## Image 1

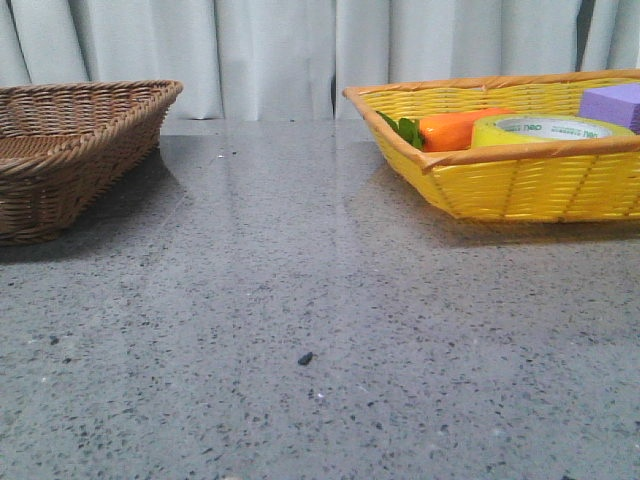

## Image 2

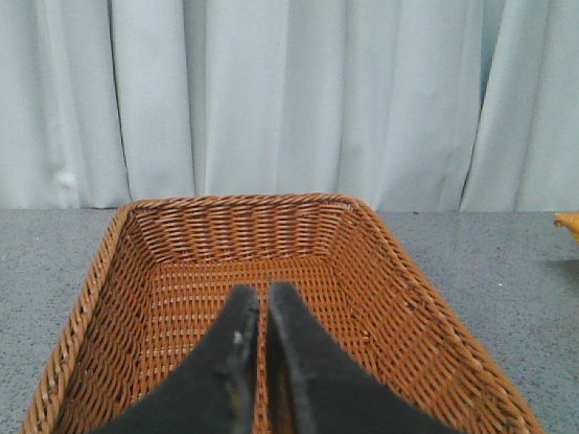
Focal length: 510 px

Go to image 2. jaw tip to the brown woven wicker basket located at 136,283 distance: 13 inches
